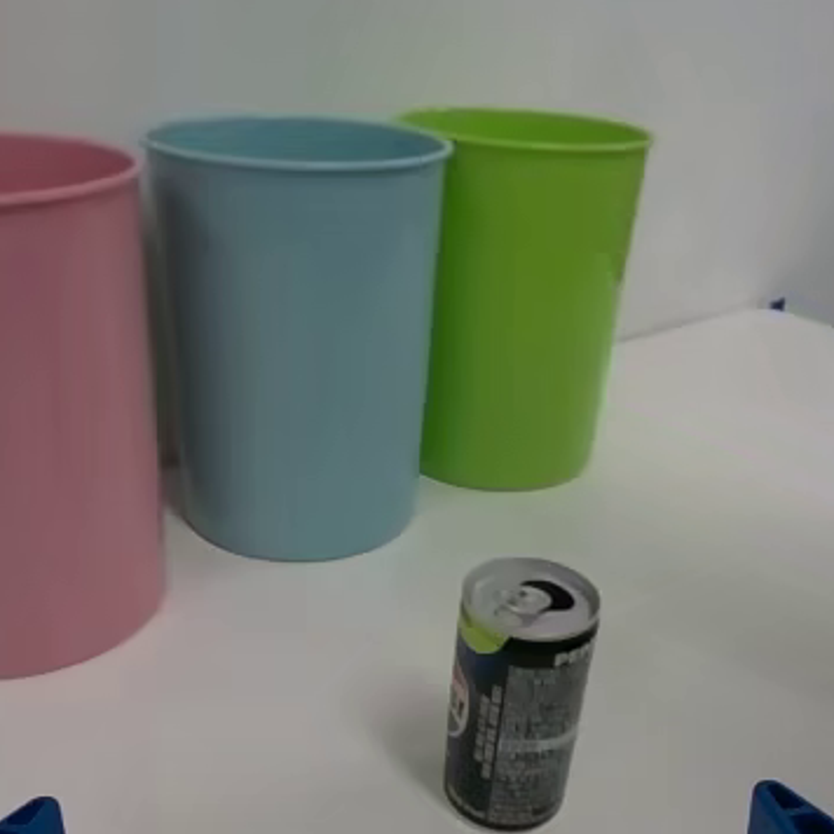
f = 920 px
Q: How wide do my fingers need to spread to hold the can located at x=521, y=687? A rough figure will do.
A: 5 centimetres.
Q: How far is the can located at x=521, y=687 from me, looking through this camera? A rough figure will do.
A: 34 centimetres.
